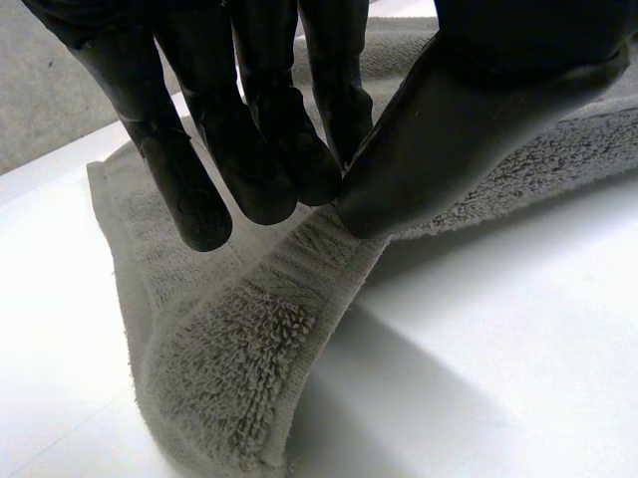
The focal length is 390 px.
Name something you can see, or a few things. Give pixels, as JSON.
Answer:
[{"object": "towel", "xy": [228, 358]}]

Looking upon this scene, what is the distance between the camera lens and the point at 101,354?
0.828 feet

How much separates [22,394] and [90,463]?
0.074 m

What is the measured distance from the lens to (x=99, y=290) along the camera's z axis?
296 mm

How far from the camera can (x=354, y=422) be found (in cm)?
18.1

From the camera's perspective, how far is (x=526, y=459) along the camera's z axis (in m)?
0.157

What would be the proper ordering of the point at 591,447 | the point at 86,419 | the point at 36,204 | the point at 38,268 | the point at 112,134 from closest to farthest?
the point at 591,447 → the point at 86,419 → the point at 38,268 → the point at 36,204 → the point at 112,134

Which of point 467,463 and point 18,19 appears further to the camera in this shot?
point 18,19

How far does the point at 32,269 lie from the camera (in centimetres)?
33.1

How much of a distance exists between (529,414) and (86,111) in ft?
2.153

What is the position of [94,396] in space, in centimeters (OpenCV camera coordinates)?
(-13.4, 9.2, 23.0)

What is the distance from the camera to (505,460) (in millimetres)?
158

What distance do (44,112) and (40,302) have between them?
382 mm

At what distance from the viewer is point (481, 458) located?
161 mm

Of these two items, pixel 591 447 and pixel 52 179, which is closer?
pixel 591 447

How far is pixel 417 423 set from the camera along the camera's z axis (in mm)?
175

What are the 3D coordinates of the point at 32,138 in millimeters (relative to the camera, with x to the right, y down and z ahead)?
(-408, -147, 550)

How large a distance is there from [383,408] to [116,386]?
0.161 metres
